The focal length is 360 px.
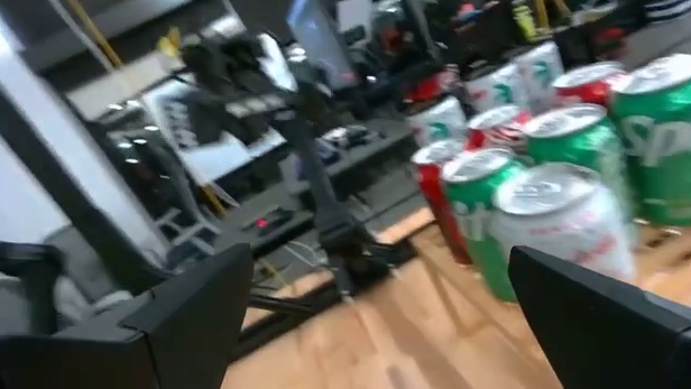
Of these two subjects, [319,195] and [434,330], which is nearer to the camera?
[434,330]

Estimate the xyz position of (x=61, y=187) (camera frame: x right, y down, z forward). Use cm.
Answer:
(-45.3, -1.1, 58.5)

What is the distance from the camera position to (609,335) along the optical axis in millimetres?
69

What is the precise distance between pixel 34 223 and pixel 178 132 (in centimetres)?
305.6

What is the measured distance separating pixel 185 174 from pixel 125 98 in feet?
2.749

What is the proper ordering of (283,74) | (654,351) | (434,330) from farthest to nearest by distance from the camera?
(434,330) > (283,74) > (654,351)

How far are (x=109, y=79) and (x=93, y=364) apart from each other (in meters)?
3.783

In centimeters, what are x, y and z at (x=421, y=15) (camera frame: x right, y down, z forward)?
(71.7, -169.6, 339.3)

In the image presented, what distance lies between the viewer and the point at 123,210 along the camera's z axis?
10.518 feet

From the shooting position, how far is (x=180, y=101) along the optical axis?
1.210 feet

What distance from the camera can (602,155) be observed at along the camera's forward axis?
25.0cm

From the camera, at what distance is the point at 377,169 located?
3.655ft

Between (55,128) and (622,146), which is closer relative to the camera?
(622,146)

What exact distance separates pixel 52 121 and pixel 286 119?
3.450 metres

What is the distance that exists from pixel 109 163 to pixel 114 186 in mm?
218

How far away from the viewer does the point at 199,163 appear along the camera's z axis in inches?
124.41

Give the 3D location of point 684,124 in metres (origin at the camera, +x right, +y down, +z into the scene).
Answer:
(0.237, -0.049, 0.243)

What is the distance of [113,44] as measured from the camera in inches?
119.85

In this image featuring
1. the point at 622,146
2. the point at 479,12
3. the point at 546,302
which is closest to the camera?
the point at 546,302

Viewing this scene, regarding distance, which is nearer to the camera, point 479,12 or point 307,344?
point 307,344

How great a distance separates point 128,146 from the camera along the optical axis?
3.264 meters

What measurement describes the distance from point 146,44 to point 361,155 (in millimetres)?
2873

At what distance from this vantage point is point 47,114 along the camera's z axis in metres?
2.943
